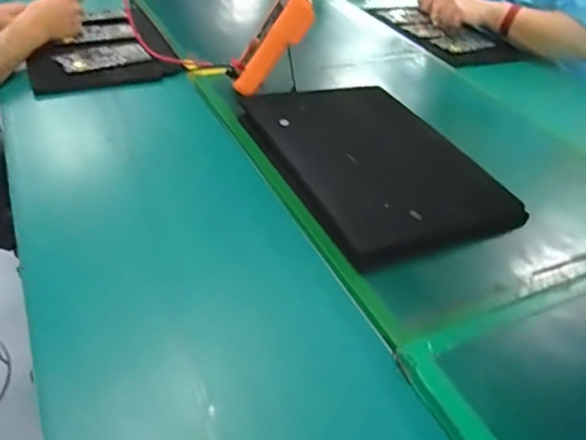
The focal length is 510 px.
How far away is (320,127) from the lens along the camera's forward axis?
698 millimetres

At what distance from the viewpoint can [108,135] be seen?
2.397ft

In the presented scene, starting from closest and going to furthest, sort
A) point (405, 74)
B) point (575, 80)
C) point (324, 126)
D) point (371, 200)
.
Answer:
1. point (371, 200)
2. point (324, 126)
3. point (575, 80)
4. point (405, 74)

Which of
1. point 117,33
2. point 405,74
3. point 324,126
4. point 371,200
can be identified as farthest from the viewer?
point 405,74

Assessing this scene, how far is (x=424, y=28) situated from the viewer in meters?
1.089

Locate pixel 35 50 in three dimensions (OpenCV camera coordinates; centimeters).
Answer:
(-42.6, -28.0, 84.2)

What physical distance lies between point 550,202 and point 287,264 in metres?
0.783

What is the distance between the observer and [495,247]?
126.8cm

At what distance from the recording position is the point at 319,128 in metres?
0.696

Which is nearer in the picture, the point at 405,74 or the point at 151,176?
the point at 151,176

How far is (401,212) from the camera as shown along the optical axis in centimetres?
56.9

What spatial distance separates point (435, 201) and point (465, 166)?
0.225 feet

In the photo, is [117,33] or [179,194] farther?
[117,33]

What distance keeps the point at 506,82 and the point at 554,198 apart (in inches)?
11.51

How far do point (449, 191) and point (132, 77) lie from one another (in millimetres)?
561

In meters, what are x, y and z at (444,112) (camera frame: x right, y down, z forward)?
(0.400, -0.282, 1.342)

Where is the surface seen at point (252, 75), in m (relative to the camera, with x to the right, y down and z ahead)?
(-0.062, -0.217, 0.765)

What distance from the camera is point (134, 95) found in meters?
0.788

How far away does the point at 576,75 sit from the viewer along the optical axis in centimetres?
109.2

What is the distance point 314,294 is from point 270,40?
0.371 metres

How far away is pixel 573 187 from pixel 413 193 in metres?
0.721

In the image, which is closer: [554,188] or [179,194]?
[179,194]

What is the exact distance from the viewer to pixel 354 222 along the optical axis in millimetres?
546
